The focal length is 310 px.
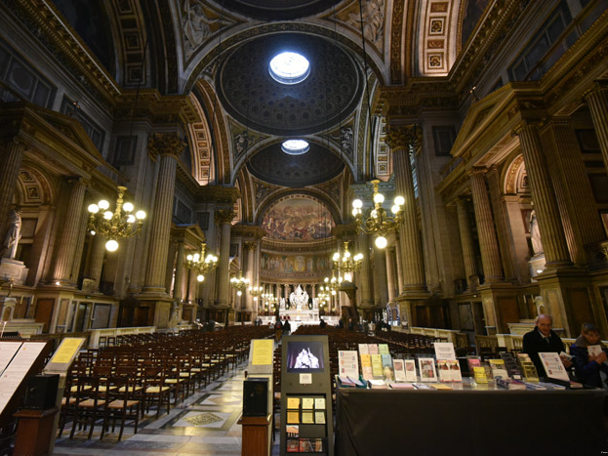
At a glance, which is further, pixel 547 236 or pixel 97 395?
pixel 547 236

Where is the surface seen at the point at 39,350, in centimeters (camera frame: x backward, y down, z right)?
(-263, 106, -231)

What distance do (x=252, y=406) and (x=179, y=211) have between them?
20.0 m

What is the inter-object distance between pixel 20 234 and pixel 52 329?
353cm

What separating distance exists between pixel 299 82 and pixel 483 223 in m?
20.2

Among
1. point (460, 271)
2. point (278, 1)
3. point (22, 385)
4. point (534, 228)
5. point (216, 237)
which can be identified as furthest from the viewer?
point (216, 237)

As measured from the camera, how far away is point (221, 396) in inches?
213

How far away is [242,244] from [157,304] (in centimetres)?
1944

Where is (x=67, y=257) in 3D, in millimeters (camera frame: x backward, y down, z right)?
(-10318, 993, -8042)

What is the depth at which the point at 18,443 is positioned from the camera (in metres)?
2.40

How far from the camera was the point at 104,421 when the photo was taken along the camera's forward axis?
132 inches

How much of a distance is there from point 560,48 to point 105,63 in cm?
1644

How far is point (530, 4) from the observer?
934cm

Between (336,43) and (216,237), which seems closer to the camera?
(336,43)

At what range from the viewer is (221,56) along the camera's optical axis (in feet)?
63.2

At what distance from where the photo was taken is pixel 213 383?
6.65 meters

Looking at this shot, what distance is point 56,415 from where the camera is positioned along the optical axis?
104 inches

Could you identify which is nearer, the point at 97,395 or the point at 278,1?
the point at 97,395

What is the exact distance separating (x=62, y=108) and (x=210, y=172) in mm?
13051

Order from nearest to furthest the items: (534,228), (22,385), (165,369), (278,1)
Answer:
(22,385) → (165,369) → (534,228) → (278,1)

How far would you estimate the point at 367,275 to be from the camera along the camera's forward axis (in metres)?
23.6

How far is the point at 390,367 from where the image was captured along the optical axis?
2.93 m

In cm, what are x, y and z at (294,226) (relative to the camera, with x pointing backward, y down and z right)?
(-4076, -26, -136)
